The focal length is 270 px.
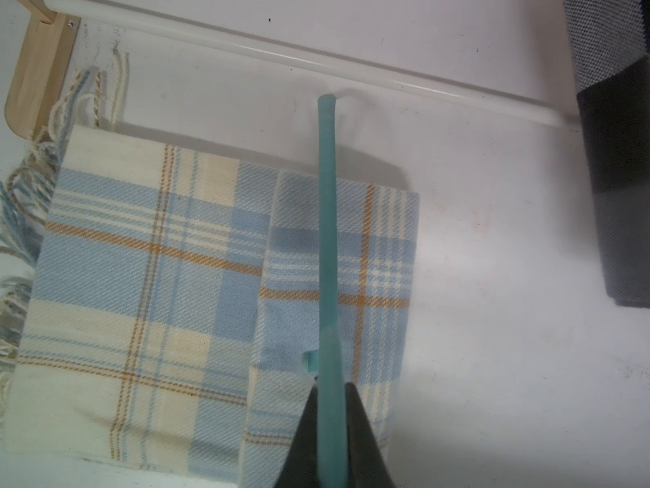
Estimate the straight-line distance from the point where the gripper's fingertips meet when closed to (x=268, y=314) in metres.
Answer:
0.11

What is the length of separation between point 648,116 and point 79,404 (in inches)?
17.70

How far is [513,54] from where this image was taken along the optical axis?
9.99 inches

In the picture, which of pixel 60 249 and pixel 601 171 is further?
pixel 60 249

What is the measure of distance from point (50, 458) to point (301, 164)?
30.9cm

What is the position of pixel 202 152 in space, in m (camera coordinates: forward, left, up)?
(0.232, 0.102, 0.072)

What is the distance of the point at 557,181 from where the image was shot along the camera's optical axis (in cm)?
24.7

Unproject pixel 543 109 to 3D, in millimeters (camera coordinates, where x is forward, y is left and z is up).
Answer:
(251, -209, 121)

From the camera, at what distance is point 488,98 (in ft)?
0.82

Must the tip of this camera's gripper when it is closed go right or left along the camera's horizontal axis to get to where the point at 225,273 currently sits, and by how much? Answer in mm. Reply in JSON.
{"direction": "left", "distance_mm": 83}

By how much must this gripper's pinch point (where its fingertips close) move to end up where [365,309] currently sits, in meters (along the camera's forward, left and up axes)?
(0.113, -0.027, 0.003)

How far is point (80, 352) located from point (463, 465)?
0.33 metres

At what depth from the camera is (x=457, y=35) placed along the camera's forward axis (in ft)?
0.83

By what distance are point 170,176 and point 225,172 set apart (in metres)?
0.04

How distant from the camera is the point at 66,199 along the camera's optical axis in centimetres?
22.6

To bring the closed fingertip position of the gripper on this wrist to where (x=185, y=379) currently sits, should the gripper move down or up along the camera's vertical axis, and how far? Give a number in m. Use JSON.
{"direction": "down", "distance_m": 0.051}

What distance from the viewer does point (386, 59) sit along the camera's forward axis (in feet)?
0.83

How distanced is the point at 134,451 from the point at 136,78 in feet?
0.97

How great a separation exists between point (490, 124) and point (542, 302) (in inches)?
6.32

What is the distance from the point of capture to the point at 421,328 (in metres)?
0.24

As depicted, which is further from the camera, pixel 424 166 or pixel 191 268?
pixel 424 166

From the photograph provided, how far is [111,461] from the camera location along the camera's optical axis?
231 millimetres

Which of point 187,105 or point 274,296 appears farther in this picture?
point 187,105

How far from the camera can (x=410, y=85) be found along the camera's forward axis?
0.821 ft

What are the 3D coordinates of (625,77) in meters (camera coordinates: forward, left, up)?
(0.169, -0.197, 0.102)

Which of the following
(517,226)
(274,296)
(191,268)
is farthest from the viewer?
(517,226)

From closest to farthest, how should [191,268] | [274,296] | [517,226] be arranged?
[274,296], [191,268], [517,226]
